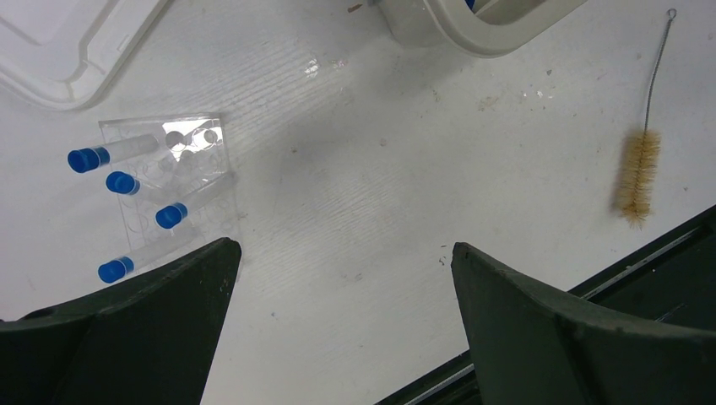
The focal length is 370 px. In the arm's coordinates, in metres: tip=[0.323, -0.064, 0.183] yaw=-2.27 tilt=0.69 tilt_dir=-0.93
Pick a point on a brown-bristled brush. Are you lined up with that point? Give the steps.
Brown-bristled brush: at (642, 145)
Spot straight below the gripper: (315, 182)
Error right in the picture ~ 0.326 m
Error up in the picture ~ 0.031 m
Picture right, in the arm's axes = (cos(yaw), sin(yaw)) = (cos(-2.27), sin(-2.27)) = (-0.644, -0.765)
Picture up, in the arm's axes = (-sin(yaw), cos(yaw)) = (0.765, -0.644)
Move = error right * picture right + error up * picture up = 0.326 * (-0.644, -0.765) + 0.031 * (0.765, -0.644) = (-0.186, -0.269) m
Target = tip + move = (0.323, -0.064) + (-0.186, -0.269) = (0.137, -0.333) m
Distance to move = sqrt((-0.186)**2 + (-0.269)**2) = 0.327 m
Lined up (within 0.02 m)? 0.327 >= 0.02, so no
